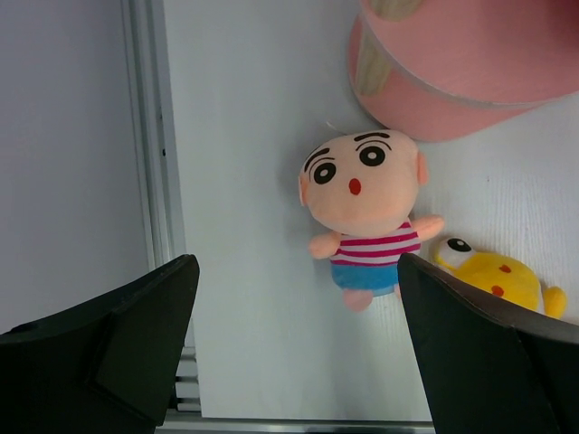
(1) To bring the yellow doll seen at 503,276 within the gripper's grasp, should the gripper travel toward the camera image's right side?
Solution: yes
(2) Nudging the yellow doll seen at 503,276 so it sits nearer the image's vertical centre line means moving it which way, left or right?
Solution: left
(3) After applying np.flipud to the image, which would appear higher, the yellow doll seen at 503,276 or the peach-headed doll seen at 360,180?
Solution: the yellow doll
